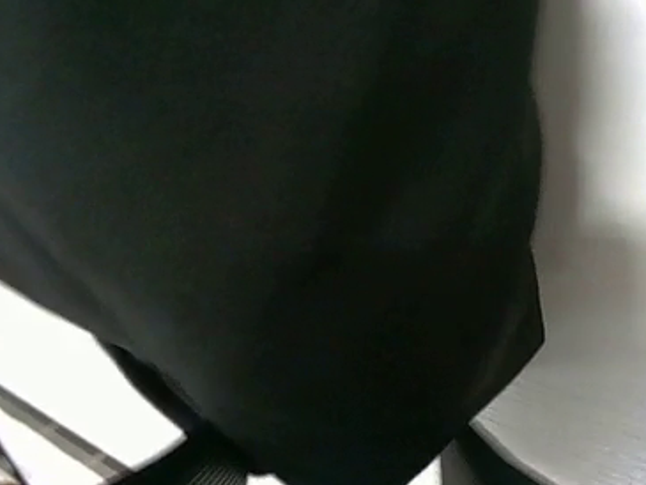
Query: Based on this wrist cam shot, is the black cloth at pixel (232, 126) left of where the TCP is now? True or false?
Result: True.
